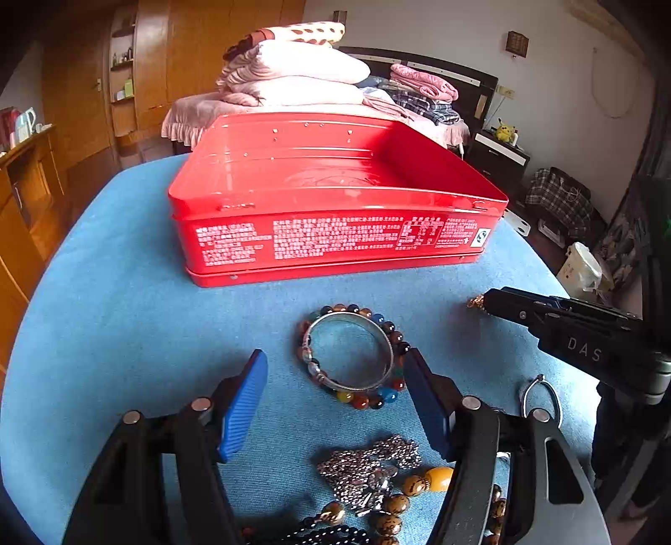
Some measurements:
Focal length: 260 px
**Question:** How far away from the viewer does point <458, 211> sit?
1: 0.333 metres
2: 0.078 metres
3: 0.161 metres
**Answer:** 3

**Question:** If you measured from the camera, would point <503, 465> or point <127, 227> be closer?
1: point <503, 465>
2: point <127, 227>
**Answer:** 1

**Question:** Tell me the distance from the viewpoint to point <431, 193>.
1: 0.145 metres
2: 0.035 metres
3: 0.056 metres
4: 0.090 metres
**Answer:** 1

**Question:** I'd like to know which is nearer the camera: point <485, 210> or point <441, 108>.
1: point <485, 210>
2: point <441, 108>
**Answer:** 1

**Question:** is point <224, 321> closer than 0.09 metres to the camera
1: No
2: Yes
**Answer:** 1

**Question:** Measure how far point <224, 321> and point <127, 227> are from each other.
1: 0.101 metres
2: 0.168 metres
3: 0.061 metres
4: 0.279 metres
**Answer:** 2

